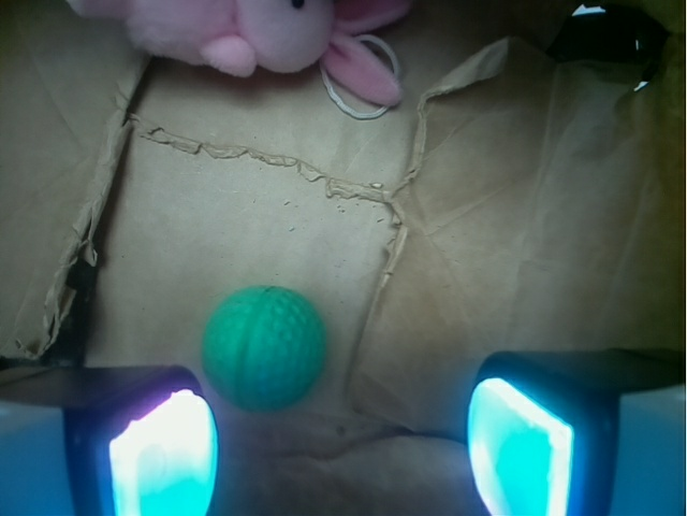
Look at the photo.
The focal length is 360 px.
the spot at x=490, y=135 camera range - 0.13 meters
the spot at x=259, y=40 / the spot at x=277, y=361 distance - 0.10 meters
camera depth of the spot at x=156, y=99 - 0.13 meters
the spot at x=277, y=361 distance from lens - 0.10 meters
